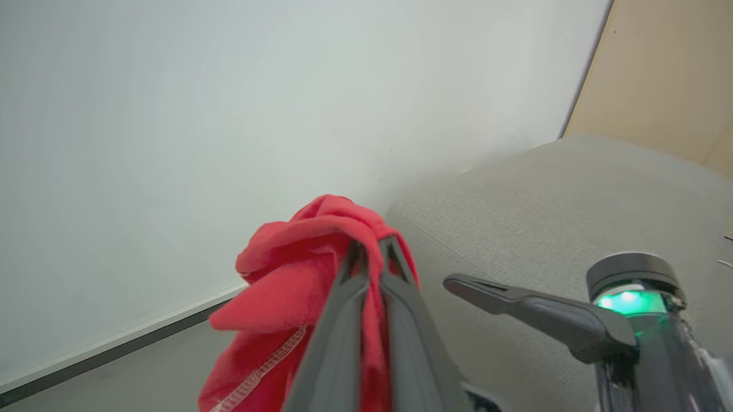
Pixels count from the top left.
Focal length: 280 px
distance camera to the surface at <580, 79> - 136.3 centimetres
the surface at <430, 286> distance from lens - 54.5 centimetres
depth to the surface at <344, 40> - 62.0 centimetres
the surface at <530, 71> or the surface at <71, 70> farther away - The surface at <530, 71>
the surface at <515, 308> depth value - 13.2 centimetres
